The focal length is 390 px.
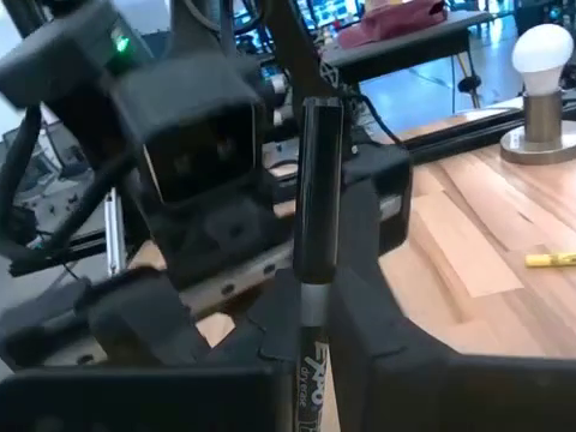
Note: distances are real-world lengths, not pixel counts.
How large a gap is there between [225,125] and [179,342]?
77 mm

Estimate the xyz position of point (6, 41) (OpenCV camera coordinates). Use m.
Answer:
(-3.034, -1.884, 4.049)

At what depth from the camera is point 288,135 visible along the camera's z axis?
36.17 inches

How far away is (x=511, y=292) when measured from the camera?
32.0cm

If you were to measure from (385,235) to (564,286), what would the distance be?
201mm

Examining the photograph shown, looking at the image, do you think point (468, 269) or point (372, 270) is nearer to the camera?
point (372, 270)

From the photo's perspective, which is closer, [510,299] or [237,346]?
[237,346]

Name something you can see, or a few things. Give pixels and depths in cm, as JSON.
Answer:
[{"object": "dark marker", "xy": [313, 205], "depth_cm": 9.5}]

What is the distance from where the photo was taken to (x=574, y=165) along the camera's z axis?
1.515 feet

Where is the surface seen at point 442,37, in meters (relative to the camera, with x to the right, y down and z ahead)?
(0.320, -0.371, 0.823)

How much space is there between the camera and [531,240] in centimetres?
36.9

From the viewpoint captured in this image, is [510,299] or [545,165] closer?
[510,299]

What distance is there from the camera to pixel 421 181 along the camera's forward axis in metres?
0.538

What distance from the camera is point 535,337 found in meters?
0.277

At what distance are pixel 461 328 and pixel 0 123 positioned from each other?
5.310 m

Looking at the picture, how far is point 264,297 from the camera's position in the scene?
8.4 centimetres

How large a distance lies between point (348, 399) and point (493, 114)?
66.8 centimetres

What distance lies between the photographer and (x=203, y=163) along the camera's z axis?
148 millimetres
